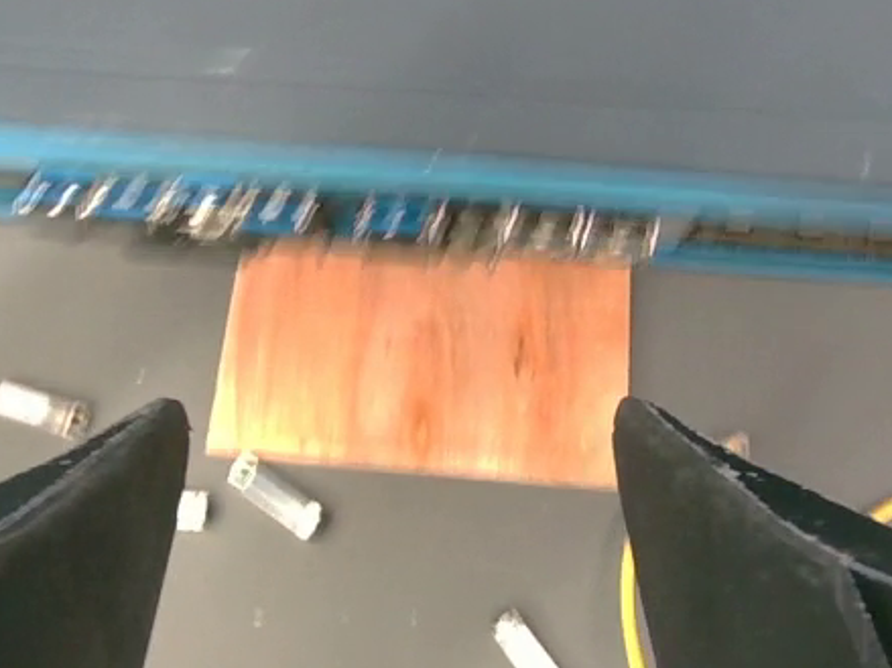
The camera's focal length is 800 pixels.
| side offset the wooden square seen at x=376, y=362 | 1.9cm left |
| camera range to the wooden square seen at x=376, y=362 | 43.6cm |
